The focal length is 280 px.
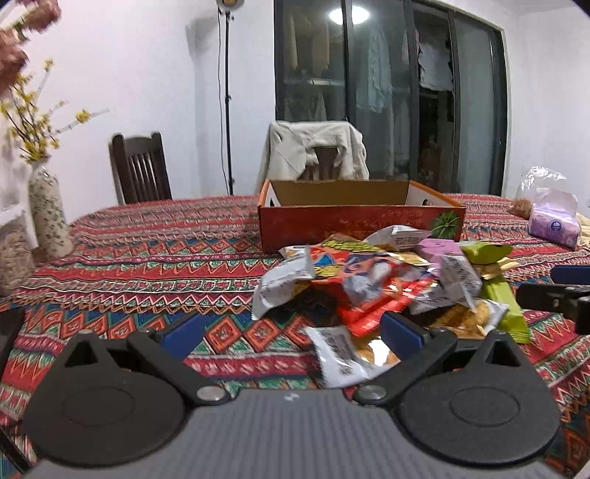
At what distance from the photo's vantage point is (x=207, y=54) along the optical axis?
5.158 feet

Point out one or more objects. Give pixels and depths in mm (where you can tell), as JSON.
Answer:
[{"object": "silver cookie packet", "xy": [343, 354], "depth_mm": 194}, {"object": "floor lamp", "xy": [227, 92]}, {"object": "open orange cardboard box", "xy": [361, 225], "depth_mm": 378}, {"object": "patterned tablecloth", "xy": [148, 258], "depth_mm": 382}, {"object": "dark wooden chair", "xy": [140, 166], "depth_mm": 938}, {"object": "jacket", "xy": [289, 150], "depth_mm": 1320}]

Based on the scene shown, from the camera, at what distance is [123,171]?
2.547 ft

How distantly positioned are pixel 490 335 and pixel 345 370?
0.413ft

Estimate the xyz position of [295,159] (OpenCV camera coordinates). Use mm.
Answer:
(14, -430, 1332)

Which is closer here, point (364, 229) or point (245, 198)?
point (364, 229)

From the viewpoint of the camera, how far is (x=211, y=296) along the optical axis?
0.956 ft

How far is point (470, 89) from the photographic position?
1876 mm

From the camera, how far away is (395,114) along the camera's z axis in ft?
7.77

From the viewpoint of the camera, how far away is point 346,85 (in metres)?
1.89

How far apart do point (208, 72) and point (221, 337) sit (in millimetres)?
2008

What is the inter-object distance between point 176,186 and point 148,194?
478mm

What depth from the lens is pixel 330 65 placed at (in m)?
1.96

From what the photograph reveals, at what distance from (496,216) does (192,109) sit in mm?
1872

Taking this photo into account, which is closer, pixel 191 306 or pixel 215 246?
pixel 191 306

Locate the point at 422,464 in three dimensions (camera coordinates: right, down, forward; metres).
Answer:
(0.024, 0.040, 0.034)

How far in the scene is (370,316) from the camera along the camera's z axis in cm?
20.1

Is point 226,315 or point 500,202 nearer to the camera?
point 226,315
